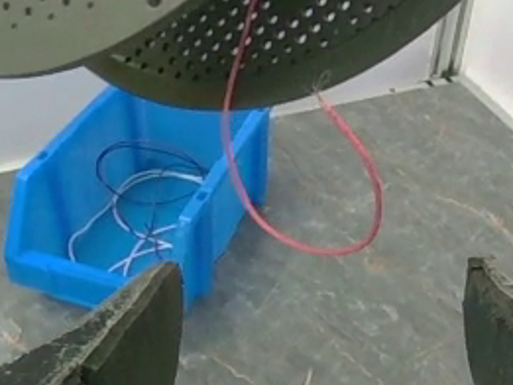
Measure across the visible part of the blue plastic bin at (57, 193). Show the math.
Actual span ≈ 19.8 cm
Edges: (16, 178), (236, 229)
Apparent span = √((236 − 16)² + (229 − 178)²) = 226 px
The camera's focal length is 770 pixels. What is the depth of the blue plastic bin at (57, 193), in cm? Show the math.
Depth = focal length × actual span ÷ apparent span = 770 × 19.8 ÷ 226 = 67.5 cm
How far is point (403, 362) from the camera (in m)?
0.634
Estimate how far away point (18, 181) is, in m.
0.609
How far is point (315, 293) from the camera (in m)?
0.686
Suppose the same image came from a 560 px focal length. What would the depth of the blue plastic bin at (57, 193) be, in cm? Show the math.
Depth = focal length × actual span ÷ apparent span = 560 × 19.8 ÷ 226 = 49.1 cm
